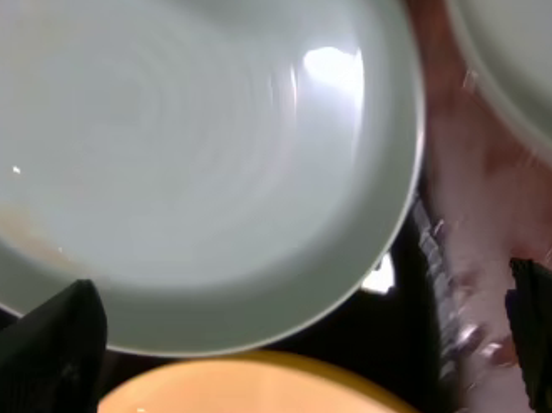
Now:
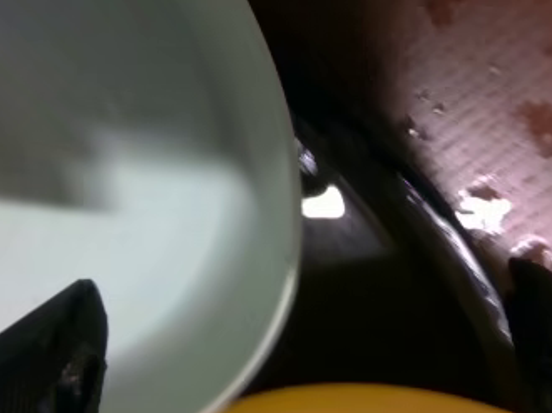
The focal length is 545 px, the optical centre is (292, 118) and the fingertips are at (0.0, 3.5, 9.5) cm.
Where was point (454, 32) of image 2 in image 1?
[493, 181]
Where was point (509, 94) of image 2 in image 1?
[508, 229]
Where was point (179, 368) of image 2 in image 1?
[243, 314]
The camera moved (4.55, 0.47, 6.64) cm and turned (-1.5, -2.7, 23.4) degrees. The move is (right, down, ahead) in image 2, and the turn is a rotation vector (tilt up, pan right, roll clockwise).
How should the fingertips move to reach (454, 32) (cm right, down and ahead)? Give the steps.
Match in image 1: (493, 181)
Lens distortion: small
With the camera's turn undone = (493, 181) rotated by (1.5, 2.7, -23.4) degrees = (528, 76)
Shift in x = 528 − 454 = 74 px
Pixels from centre = 528 − 292 = 236 px
Depth = (focal length × move right − pixels from centre × move ahead) ÷ shift = (545 × 4.55 − 236 × 6.64) ÷ 74 = (2479.75 − 1567.04) ÷ 74 = 912.71 ÷ 74 = 12.3 cm
Right of the camera = (x − centre x) × depth ÷ focal length = (454 − 292) × 12.3 ÷ 545 = 3.7 cm
Down from the camera = (y − centre y) × depth ÷ focal length = (32 − 118) × 12.3 ÷ 545 = -1.9 cm
Offset = (right, down, depth) − fingertips = (3.7, -1.9, 12.3) − (0.0, 3.5, 9.5) = (3.7, -5.4, 2.8) cm
Between the fingers? no
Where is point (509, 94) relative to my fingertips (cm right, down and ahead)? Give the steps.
Match in image 1: (508, 229)
Lens distortion: small
With the camera's turn undone = (508, 229) rotated by (1.5, 2.7, -23.4) degrees = (561, 115)
Shift in x = 561 − 509 = 52 px
Pixels from centre = 561 − 292 = 269 px
Depth = (focal length × move right − pixels from centre × move ahead) ÷ shift = (545 × 4.55 − 269 × 6.64) ÷ 52 = (2479.75 − 1786.16) ÷ 52 = 693.59 ÷ 52 = 13.3 cm
Right of the camera = (x − centre x) × depth ÷ focal length = (509 − 292) × 13.3 ÷ 545 = 5.3 cm
Down from the camera = (y − centre y) × depth ÷ focal length = (94 − 118) × 13.3 ÷ 545 = -0.6 cm
Offset = (right, down, depth) − fingertips = (5.3, -0.6, 13.3) − (0.0, 3.5, 9.5) = (5.3, -4.1, 3.8) cm
Between the fingers? no
